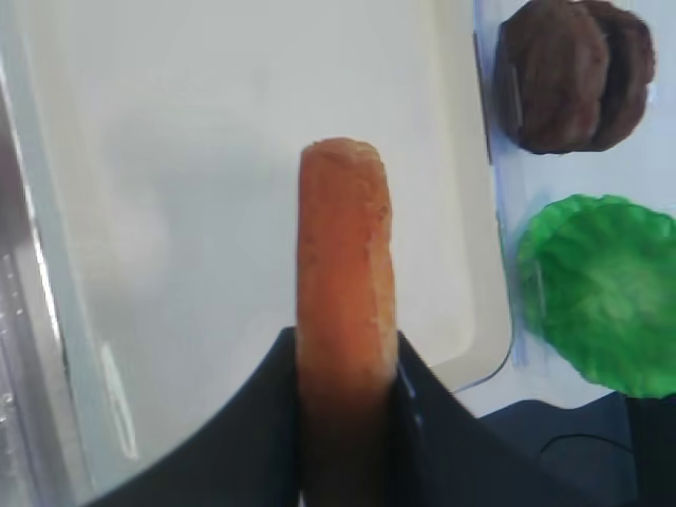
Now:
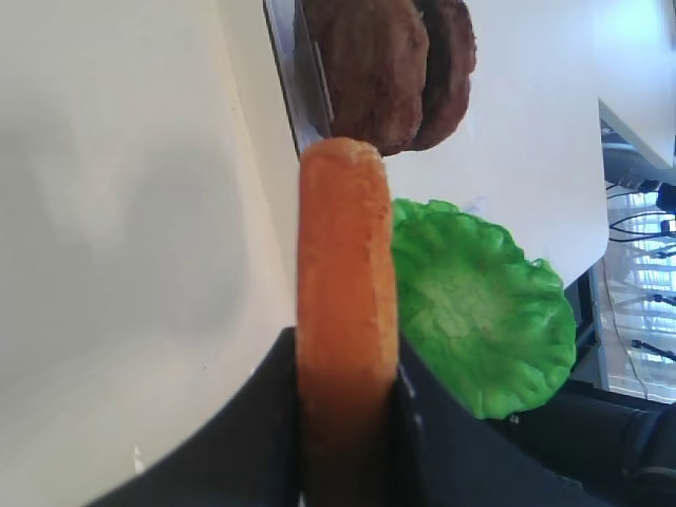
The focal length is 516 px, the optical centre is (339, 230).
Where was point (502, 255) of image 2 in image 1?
[667, 242]
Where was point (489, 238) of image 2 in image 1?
[656, 226]
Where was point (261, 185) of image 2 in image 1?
[456, 174]
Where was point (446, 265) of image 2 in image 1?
[614, 253]
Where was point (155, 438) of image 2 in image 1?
hidden
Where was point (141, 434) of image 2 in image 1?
hidden
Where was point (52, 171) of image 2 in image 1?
hidden
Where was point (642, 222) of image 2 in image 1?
out of view
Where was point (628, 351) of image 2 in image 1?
out of view
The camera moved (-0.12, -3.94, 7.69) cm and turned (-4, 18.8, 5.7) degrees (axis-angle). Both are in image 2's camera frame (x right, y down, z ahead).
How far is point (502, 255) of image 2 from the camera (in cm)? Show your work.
In image 1: (667, 242)
Lens distortion: small
With the camera's turn undone = (667, 242) rotated by (4, -18.8, -5.7) degrees = (463, 186)
Shift in y = 186 - 255 = -69 px
Pixels from centre = 186 - 230 = -44 px
Depth = (focal length * move down - pixels from centre * move ahead) / shift = (516 * (-3.94) - (-44) * 7.69) / (-69) = (-2033.04 - (-338.36)) / (-69) = -1694.68 / (-69) = 24.6 cm
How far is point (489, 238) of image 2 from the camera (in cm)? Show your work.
In image 1: (656, 226)
Lens distortion: small
With the camera's turn undone = (656, 226) rotated by (4, -18.8, -5.7) degrees = (454, 173)
Shift in y = 173 - 238 = -65 px
Pixels from centre = 173 - 230 = -57 px
Depth = (focal length * move down - pixels from centre * move ahead) / shift = (516 * (-3.94) - (-57) * 7.69) / (-65) = (-2033.04 - (-438.33)) / (-65) = -1594.71 / (-65) = 24.5 cm
